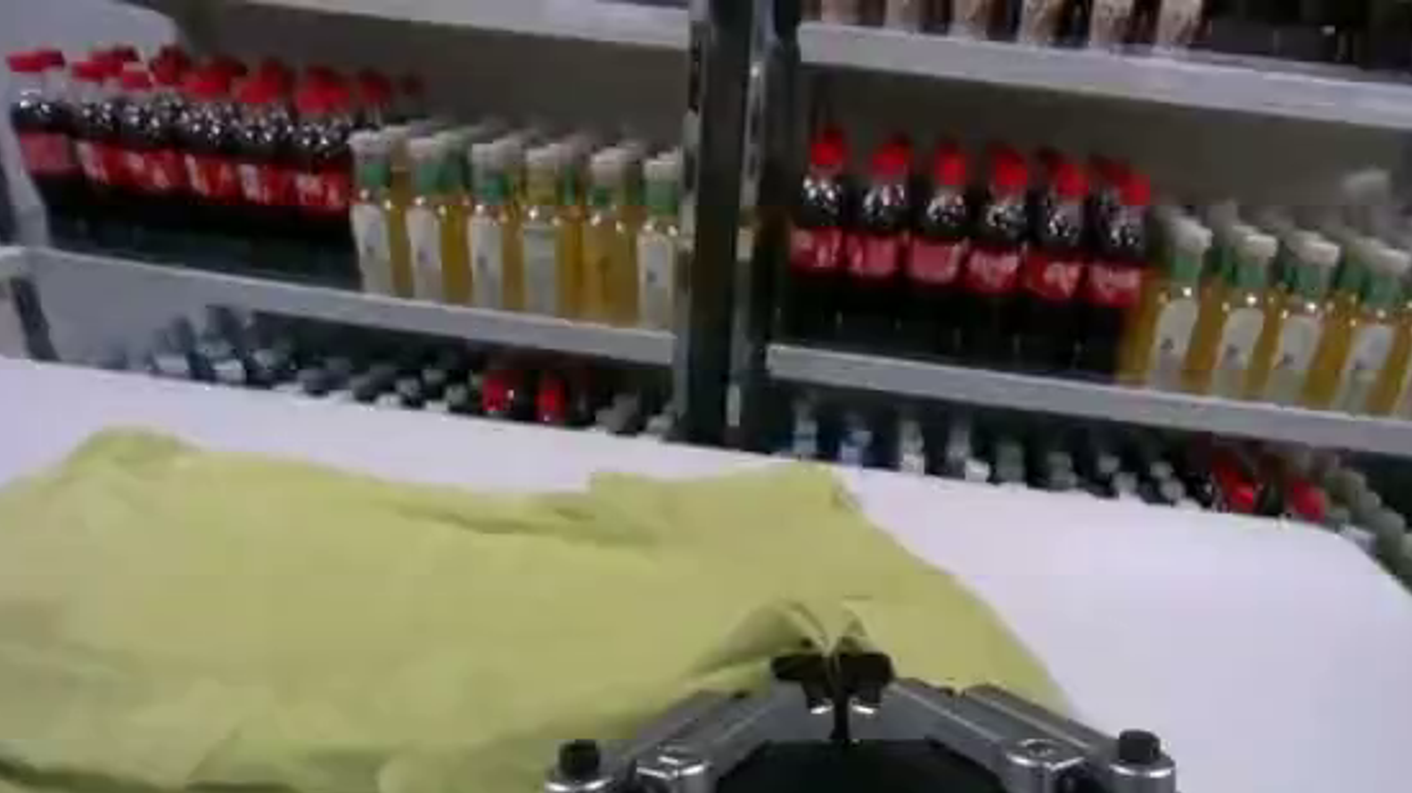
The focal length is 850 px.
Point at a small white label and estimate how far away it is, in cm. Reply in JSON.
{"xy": [1238, 345], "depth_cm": 100.9}
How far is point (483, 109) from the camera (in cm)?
127.3
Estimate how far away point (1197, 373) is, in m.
1.033
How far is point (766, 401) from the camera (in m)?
1.174
